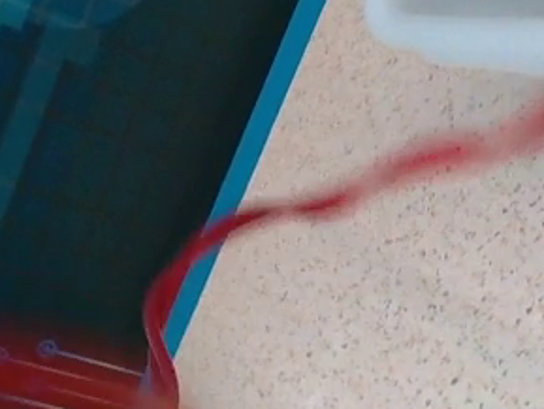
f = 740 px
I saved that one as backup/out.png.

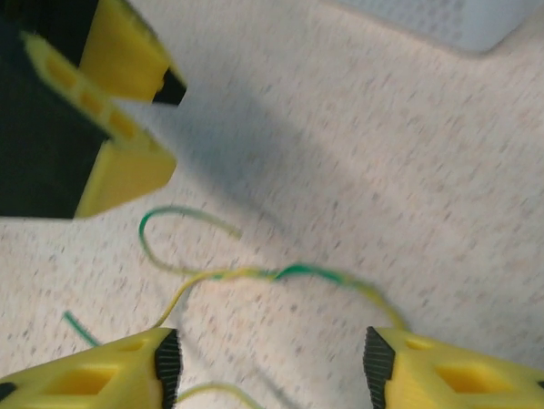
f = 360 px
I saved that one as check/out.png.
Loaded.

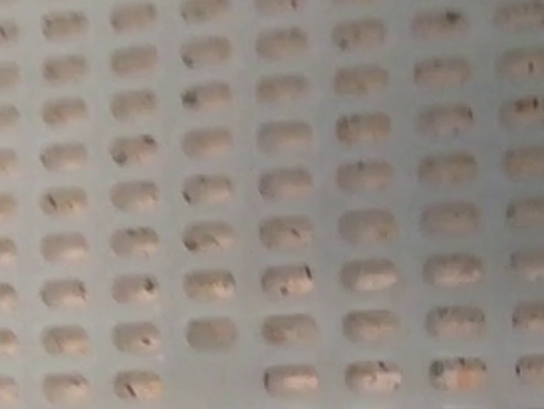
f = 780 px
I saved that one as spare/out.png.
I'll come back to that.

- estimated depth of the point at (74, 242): 16.5 centimetres
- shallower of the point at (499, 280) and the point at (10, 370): the point at (499, 280)
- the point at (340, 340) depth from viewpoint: 14.4 centimetres
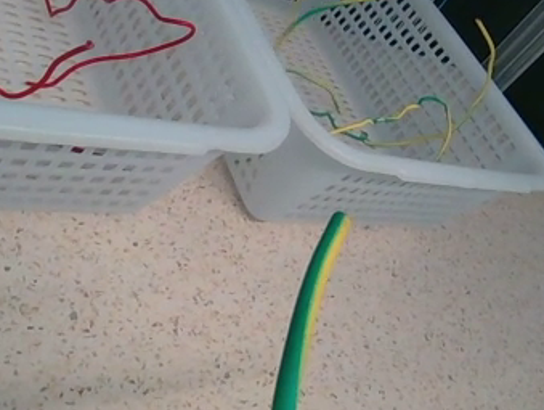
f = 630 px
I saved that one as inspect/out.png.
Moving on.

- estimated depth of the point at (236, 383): 32.6 centimetres
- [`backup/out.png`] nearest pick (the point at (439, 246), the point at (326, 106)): the point at (439, 246)
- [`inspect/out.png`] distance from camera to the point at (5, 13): 40.8 centimetres
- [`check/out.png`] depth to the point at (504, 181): 22.0 centimetres
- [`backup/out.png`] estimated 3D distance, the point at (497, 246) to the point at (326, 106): 22.3 centimetres
